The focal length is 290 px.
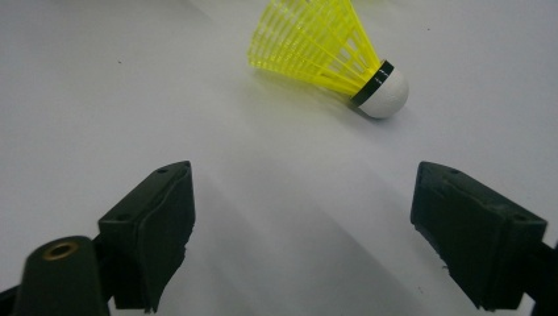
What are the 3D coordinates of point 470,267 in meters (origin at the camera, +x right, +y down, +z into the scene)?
(0.049, 0.028, 0.072)

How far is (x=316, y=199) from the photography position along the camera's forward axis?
0.127 m

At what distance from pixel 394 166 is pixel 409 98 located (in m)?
0.054

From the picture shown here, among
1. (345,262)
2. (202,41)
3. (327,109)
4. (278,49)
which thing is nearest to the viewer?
(345,262)

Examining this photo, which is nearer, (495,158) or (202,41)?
(495,158)

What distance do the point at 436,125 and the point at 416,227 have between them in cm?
9.0

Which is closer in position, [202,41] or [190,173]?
[190,173]

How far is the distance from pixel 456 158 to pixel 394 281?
0.078m

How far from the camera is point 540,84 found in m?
0.194

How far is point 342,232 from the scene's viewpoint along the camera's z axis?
120 millimetres

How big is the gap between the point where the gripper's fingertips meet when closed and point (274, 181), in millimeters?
20

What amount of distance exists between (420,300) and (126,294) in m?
0.101

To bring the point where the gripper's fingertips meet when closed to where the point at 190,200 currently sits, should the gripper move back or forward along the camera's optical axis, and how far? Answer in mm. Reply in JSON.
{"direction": "back", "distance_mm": 24}

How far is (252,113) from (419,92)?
0.344 feet

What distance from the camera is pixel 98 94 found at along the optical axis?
0.479 ft

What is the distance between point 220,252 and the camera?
110mm

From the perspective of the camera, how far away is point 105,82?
0.151 metres

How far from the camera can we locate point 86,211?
0.113 metres

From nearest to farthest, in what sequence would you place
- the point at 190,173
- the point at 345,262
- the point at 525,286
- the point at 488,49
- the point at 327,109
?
the point at 525,286
the point at 190,173
the point at 345,262
the point at 327,109
the point at 488,49

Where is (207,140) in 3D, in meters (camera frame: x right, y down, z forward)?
(-0.034, -0.008, 0.138)

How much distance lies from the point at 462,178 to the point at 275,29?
0.098 m

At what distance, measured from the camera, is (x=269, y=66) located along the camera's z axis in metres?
0.148

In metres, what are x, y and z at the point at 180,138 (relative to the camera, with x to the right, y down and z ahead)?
(-0.047, -0.009, 0.136)

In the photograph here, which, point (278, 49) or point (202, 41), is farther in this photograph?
point (202, 41)

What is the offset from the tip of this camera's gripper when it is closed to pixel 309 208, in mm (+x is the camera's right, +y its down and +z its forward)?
(5, 15, 12)

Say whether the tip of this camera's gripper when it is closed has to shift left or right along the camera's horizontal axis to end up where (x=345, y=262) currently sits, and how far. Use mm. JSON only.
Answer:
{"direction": "right", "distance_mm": 18}

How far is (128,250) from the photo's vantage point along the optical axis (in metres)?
0.059
